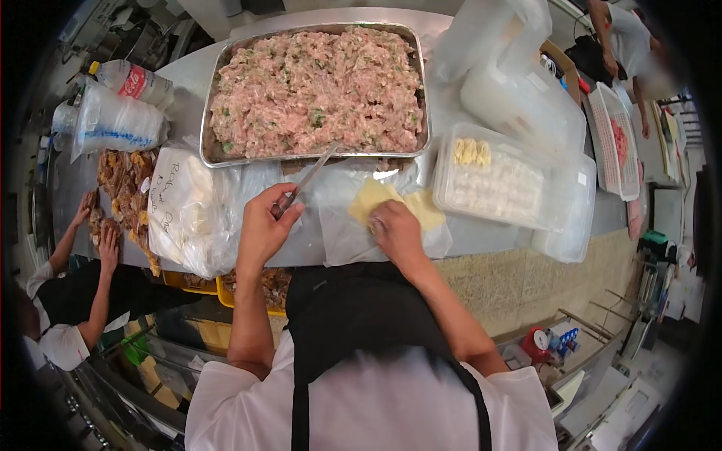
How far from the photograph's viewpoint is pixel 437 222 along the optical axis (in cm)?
49.9

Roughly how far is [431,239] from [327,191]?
24.9cm

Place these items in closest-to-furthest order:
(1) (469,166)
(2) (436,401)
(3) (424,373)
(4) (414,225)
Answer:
(2) (436,401)
(3) (424,373)
(4) (414,225)
(1) (469,166)

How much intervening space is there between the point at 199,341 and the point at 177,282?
0.685 m

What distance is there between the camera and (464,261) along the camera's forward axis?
1494 mm

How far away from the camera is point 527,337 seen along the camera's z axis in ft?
4.303

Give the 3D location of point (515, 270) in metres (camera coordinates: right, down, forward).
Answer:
(1.241, 0.366, 1.531)

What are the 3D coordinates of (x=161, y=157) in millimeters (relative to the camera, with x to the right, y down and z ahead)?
(-482, -164, 385)

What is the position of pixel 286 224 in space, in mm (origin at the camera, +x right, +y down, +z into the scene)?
(-101, 0, 303)

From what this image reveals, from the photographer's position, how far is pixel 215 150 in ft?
1.424

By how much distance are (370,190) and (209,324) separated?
6.171ft

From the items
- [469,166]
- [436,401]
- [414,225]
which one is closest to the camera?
[436,401]

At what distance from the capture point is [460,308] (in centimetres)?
35.4

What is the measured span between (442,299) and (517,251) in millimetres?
1622

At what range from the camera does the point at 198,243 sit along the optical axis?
412mm

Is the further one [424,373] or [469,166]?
[469,166]

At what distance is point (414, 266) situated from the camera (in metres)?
0.364

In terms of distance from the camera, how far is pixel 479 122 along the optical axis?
48.9 cm

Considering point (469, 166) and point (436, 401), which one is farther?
point (469, 166)

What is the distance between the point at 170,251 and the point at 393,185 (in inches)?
21.51

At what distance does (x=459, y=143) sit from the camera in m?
0.397

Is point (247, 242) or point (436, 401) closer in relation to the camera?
point (436, 401)

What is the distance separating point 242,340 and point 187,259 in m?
0.253
